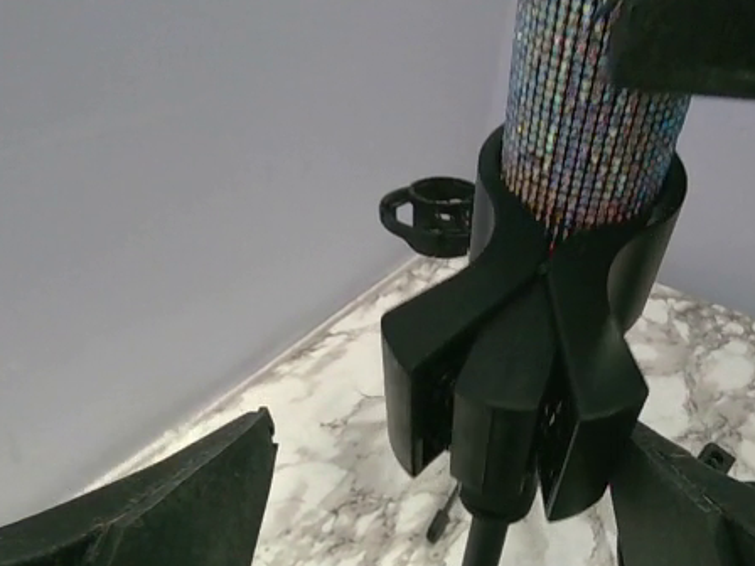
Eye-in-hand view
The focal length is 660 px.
- the clip stand at (x=513, y=374) camera distance (metres): 0.12
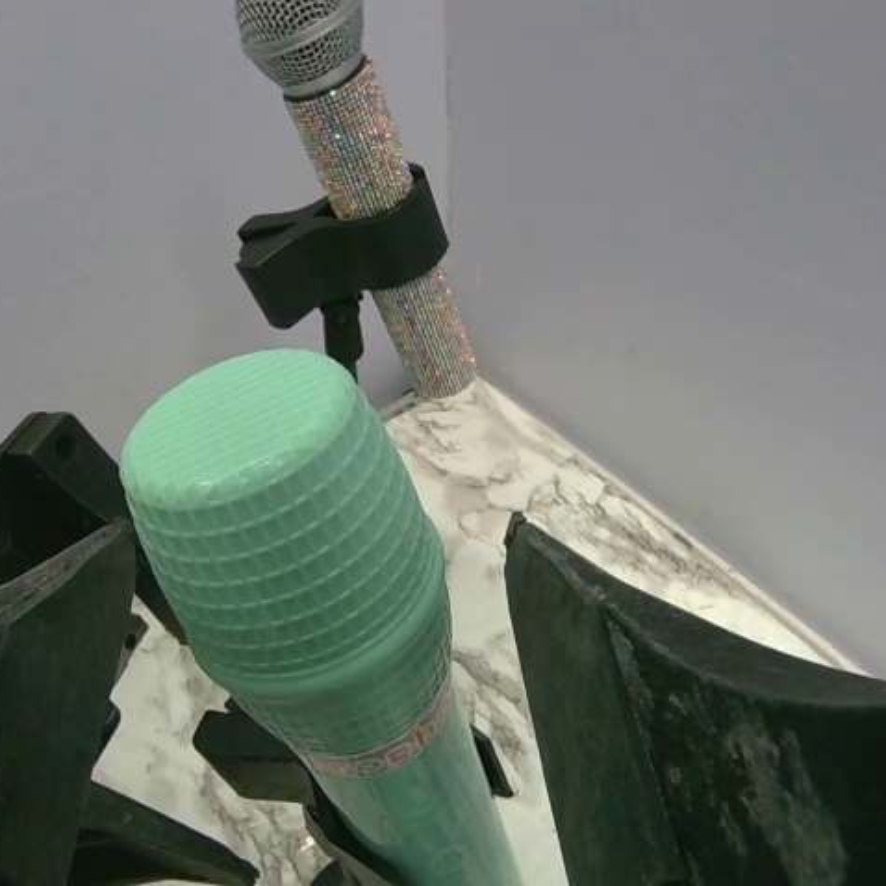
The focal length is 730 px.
- the microphone at (x=291, y=542) camera distance (metres): 0.10
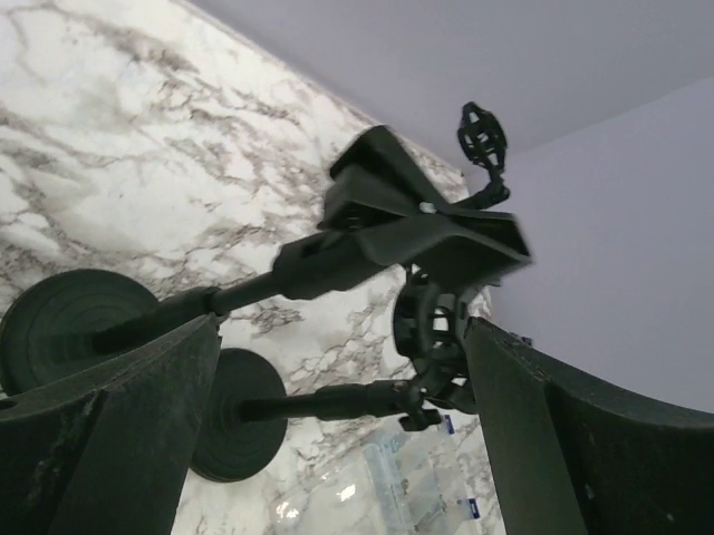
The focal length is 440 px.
- the shock-mount stand at (x=80, y=318) camera distance (metres): 0.29
